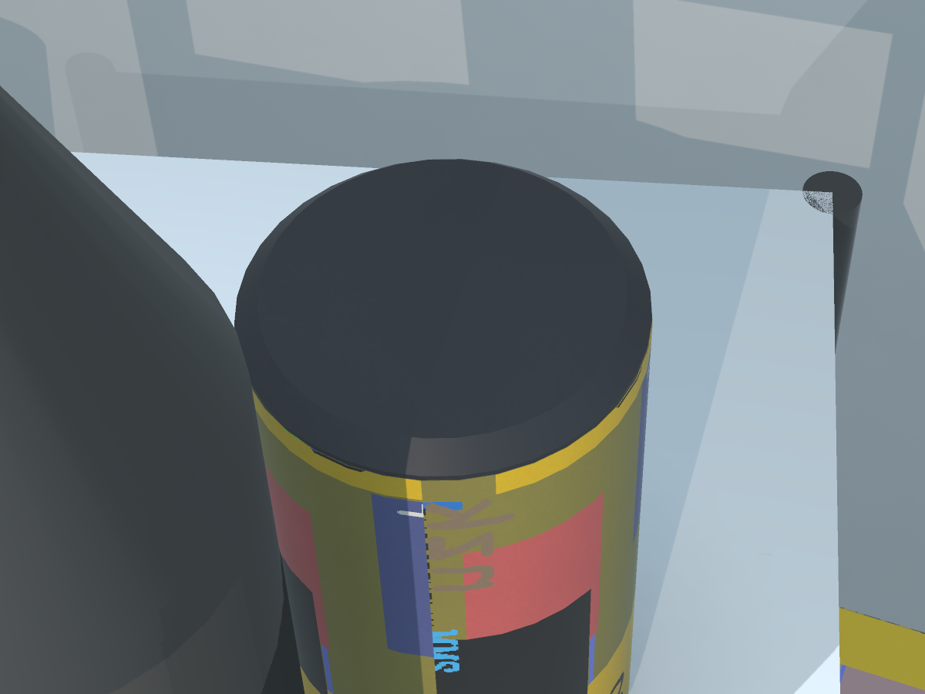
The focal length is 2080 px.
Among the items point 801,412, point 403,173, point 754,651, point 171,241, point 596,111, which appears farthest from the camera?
point 596,111

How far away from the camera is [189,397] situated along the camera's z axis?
0.22 metres

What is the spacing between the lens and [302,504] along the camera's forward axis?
0.33m

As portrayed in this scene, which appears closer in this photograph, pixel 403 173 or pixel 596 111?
pixel 403 173

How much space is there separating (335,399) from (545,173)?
73.1 centimetres

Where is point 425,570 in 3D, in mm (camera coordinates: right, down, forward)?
(-6, 35, 327)

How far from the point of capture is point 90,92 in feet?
3.69

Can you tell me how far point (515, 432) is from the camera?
308 mm

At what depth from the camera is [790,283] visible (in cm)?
48.6

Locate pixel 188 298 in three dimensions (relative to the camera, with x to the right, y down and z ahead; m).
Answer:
(-0.030, -0.005, 0.226)

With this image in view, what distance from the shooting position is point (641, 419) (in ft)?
1.10

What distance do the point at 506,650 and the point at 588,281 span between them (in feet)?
0.22

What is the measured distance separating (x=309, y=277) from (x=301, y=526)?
40 millimetres

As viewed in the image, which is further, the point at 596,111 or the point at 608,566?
the point at 596,111

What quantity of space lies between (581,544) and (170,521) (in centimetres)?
13.2

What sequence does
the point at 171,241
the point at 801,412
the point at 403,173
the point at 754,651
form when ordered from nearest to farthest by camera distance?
the point at 403,173 < the point at 754,651 < the point at 801,412 < the point at 171,241

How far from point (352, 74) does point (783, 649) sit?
0.65 m

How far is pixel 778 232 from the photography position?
1.629ft

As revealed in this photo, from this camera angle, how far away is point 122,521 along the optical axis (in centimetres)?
20.9

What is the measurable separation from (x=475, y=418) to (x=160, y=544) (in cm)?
10.2

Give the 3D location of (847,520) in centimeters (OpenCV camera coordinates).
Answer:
(21.3, 9.6, 115.2)

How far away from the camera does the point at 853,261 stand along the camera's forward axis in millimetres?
999

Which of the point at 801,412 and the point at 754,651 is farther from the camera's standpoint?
the point at 801,412
